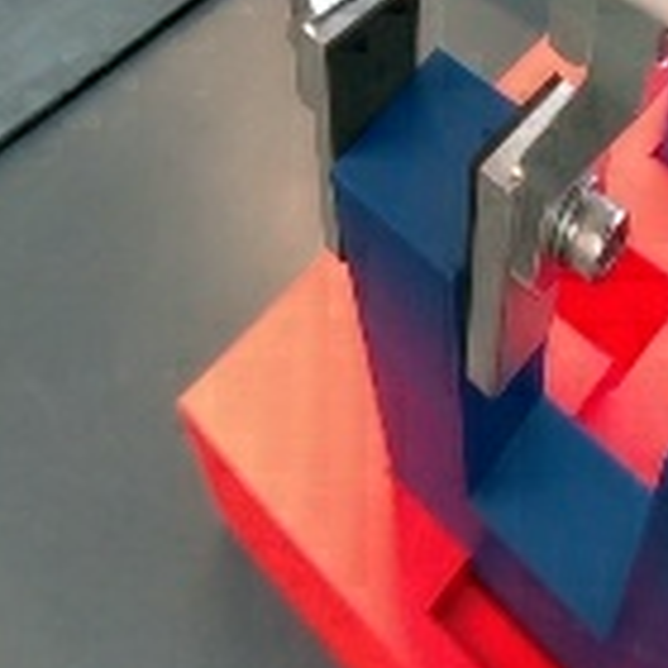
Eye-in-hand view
[request] Checking: how far is point x=140, y=536 from my camera right now (cm)? Number only.
[reply] 27.7
[request] Which of point x=178, y=450 and point x=50, y=178 is at the greater distance from the camera?
[reply] point x=50, y=178
[request] please estimate depth for point x=31, y=240
I need it in cm. Number only.
[reply] 36.7
[request] Between point x=140, y=536 and point x=403, y=632, what's the distance (cm)? Number only.
[reply] 12.6
[request] Quick one: depth of point x=403, y=632 (cm)? Number only.
[reply] 18.8
[request] Guess how far point x=207, y=107 is from the lens. I need it in cm. Number only.
[reply] 40.2
[request] What distance separates point x=532, y=665 from the camera (cm)? Number only.
[reply] 18.8
